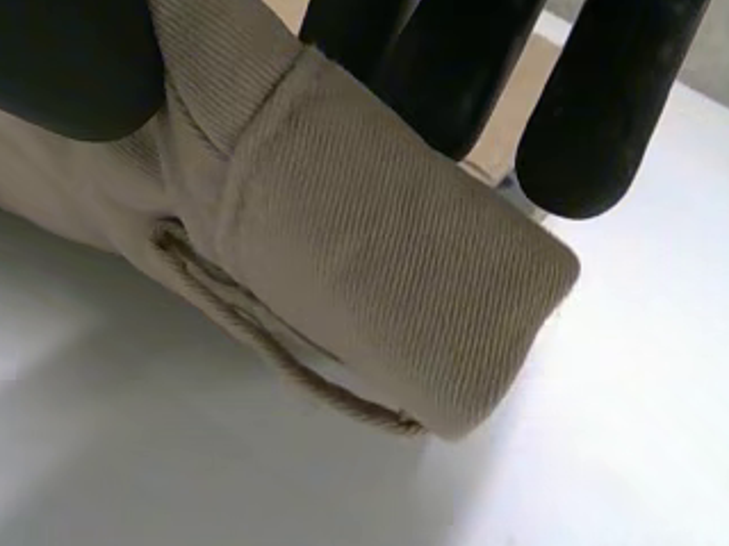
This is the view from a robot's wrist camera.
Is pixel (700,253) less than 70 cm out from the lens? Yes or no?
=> Yes
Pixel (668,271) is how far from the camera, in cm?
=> That's 41.1 cm.
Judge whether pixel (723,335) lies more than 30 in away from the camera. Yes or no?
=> No
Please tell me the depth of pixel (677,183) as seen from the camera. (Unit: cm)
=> Looks like 49.6 cm.
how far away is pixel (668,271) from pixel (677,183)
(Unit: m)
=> roughly 0.104 m
